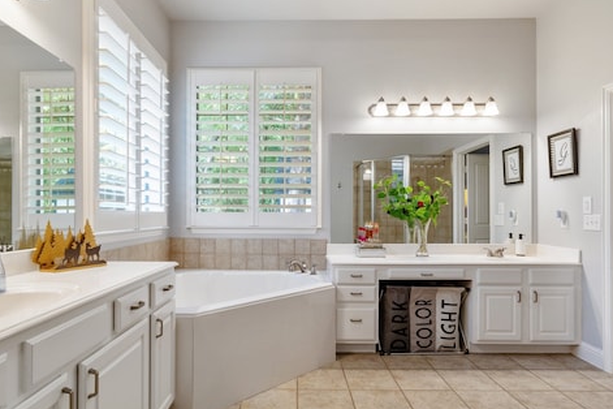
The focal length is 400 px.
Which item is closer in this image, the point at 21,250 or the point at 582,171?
the point at 21,250

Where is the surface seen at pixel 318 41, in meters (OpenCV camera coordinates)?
(0.10, -1.50, 3.70)

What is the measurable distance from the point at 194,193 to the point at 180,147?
443mm

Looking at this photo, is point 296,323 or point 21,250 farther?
point 296,323

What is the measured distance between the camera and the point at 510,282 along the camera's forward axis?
3.24 meters

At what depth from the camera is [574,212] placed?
326 centimetres

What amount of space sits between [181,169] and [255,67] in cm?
116

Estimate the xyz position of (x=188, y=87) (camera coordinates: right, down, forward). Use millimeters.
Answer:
(-1092, -1067, 3645)

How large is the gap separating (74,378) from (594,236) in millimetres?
3428

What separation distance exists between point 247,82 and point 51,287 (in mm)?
2687

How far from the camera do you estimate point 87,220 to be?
2.04 meters

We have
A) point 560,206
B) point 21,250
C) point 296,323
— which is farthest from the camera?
point 560,206

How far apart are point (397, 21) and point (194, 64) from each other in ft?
6.24

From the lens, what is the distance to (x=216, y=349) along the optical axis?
7.44ft

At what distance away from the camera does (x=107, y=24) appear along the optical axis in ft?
7.88

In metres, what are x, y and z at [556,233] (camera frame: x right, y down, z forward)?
(2.11, 0.25, 3.48)

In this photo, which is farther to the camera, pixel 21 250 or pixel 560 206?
pixel 560 206

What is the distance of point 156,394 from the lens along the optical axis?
1814 millimetres

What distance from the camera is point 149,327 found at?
5.76 feet

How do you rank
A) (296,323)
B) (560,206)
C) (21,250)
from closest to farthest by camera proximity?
(21,250), (296,323), (560,206)

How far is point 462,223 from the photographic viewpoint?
375cm

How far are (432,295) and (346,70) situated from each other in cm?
211

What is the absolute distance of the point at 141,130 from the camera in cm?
290
